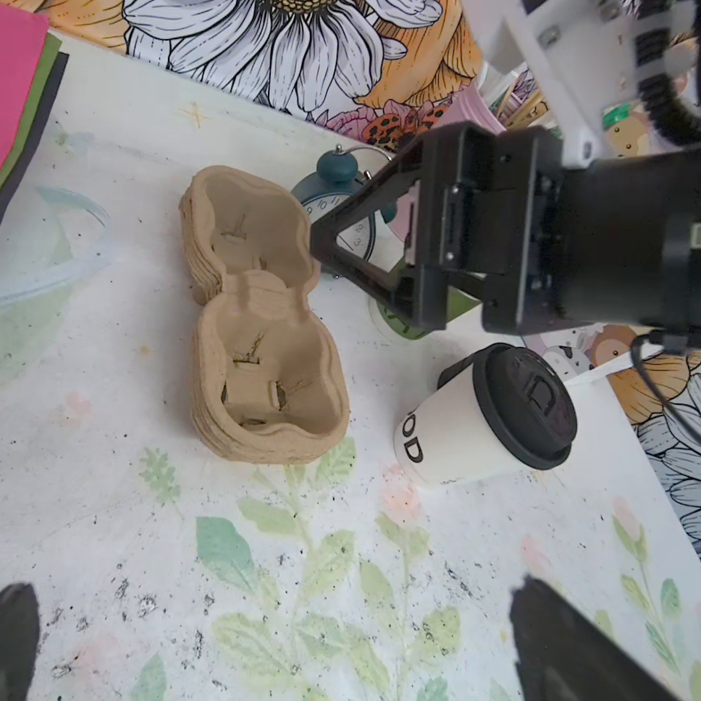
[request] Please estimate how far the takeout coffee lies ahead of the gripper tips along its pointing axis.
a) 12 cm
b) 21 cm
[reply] b)
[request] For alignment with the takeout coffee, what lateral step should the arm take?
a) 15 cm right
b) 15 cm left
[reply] a)
